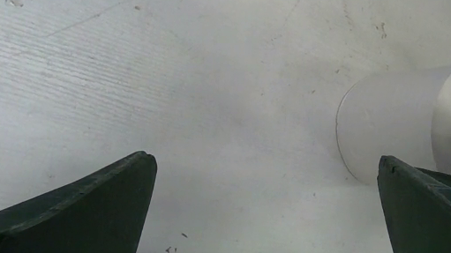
Quick one: fingertip distance to the plain white roll at x=413, y=115 in centimeters? -> 17.2 cm
